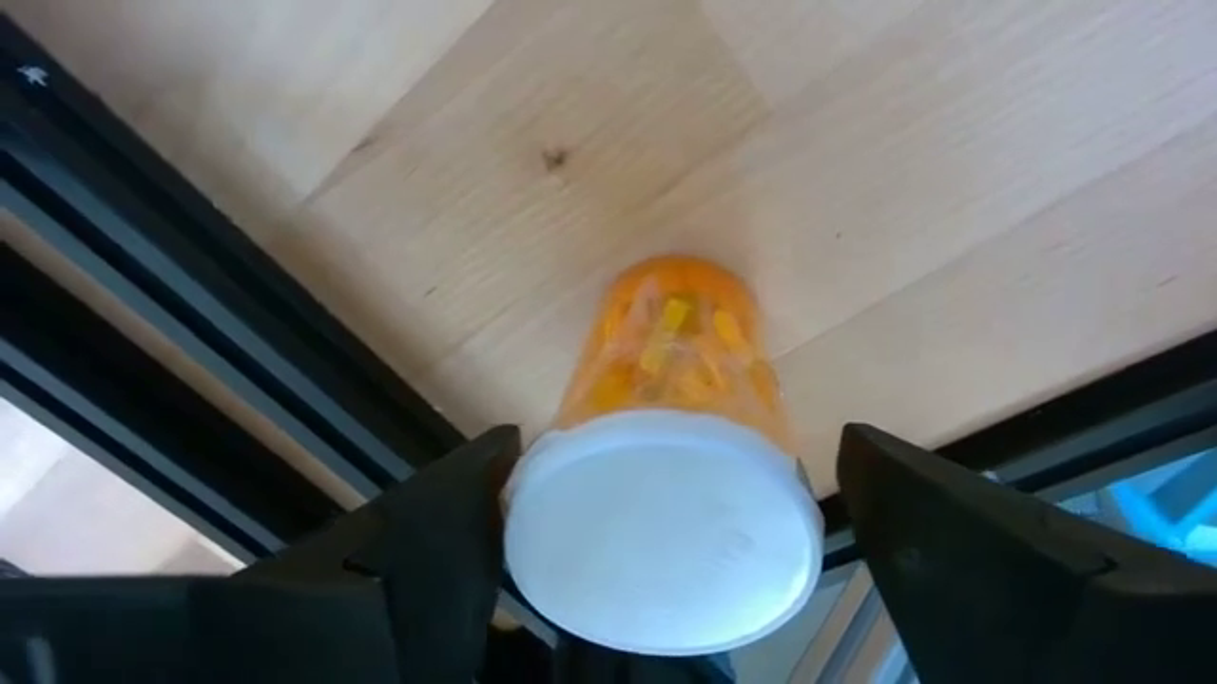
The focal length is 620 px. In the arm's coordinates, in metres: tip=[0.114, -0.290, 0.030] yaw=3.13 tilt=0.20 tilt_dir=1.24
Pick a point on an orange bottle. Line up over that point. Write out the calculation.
Orange bottle: pixel (666, 371)
Spot straight below the gripper: (670, 455)
Error right in the picture ≈ -0.001 m
Error up in the picture ≈ 0.023 m
Picture right, in the arm's axes = (cos(yaw), sin(yaw)) = (cos(3.13), sin(3.13)) = (-1.000, 0.012)
Picture up, in the arm's axes = (-sin(yaw), cos(yaw)) = (-0.012, -1.000)
Move = error right · picture right + error up · picture up = -0.001 · (-1.000, 0.012) + 0.023 · (-0.012, -1.000) = (0.001, -0.023) m
Goal = tip + move = (0.114, -0.290) + (0.001, -0.023) = (0.115, -0.313) m
Distance to move = √(0.001² + (-0.023)²) = 0.023 m
Lined up before the move (within 0.02 m)? 0.023 ≥ 0.02, so no
